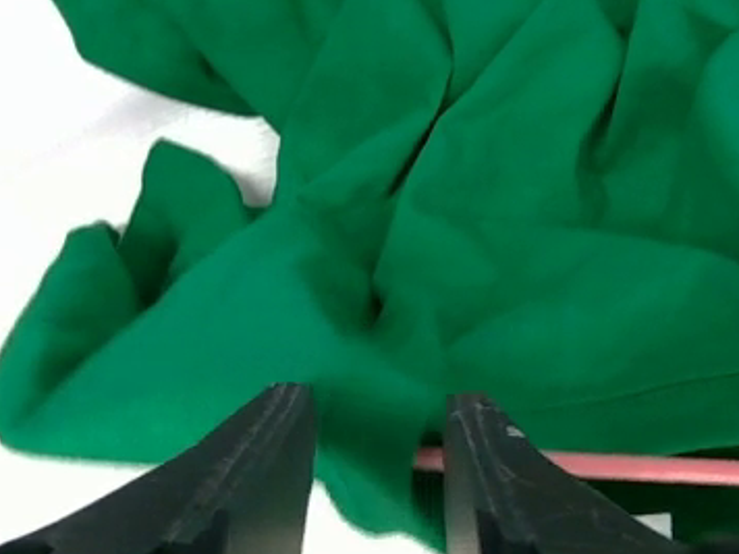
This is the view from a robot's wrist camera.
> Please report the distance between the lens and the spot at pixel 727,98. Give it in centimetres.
31.3 cm
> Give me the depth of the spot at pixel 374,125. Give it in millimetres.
339 mm
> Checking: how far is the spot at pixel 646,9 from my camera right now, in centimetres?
31.9 cm
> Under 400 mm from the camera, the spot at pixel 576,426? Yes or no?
Yes
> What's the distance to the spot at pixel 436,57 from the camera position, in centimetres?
32.7 cm
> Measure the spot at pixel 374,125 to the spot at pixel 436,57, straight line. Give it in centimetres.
3.7 cm
